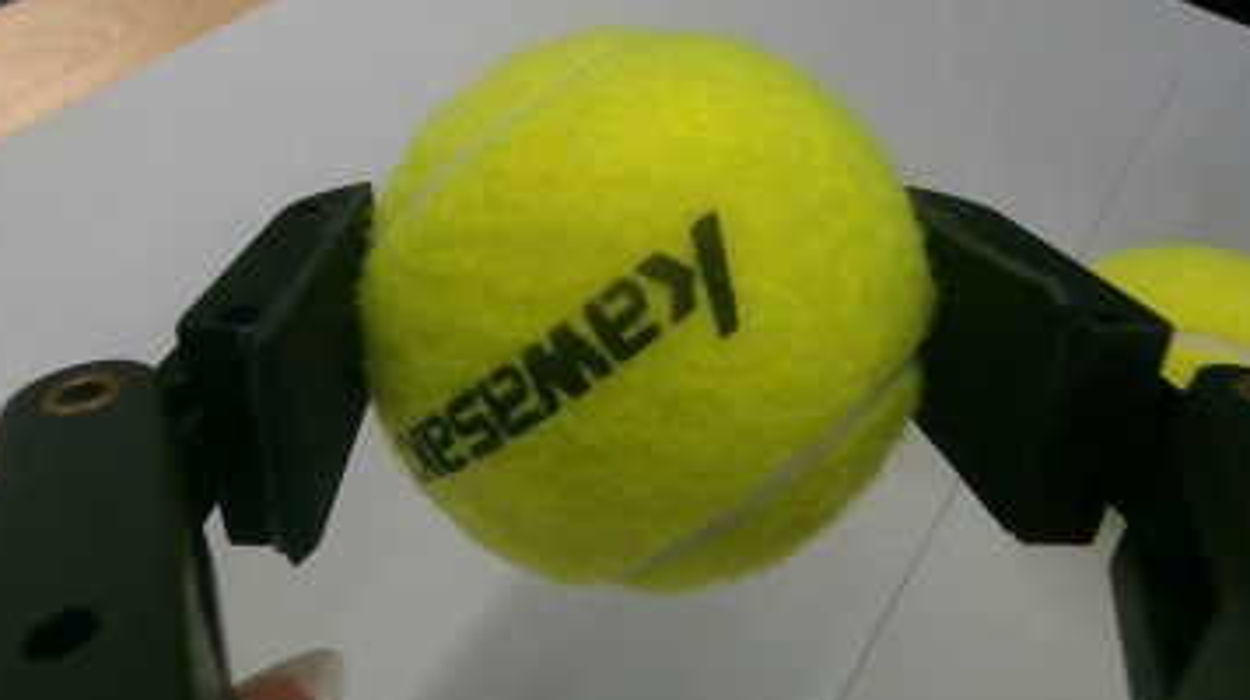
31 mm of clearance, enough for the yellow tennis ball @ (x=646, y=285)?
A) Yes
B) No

B

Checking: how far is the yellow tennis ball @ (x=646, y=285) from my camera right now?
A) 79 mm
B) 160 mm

A

